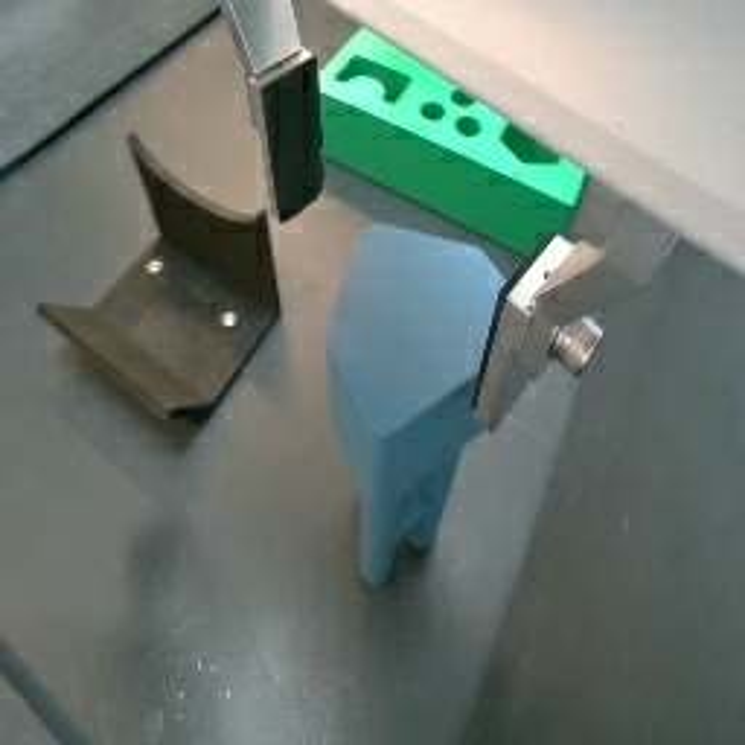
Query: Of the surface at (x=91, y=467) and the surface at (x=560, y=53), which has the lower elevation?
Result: the surface at (x=91, y=467)
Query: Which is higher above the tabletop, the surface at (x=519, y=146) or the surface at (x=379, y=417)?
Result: the surface at (x=379, y=417)
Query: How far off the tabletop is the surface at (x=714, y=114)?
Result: about 22.9 centimetres
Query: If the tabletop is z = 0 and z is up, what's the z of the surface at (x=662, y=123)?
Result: about 22.6 centimetres
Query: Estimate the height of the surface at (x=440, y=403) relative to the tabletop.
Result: about 14.7 centimetres
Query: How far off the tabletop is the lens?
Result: about 26.1 centimetres
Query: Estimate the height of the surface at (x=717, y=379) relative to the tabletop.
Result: about 6.7 centimetres
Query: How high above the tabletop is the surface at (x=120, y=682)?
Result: about 0.0 centimetres
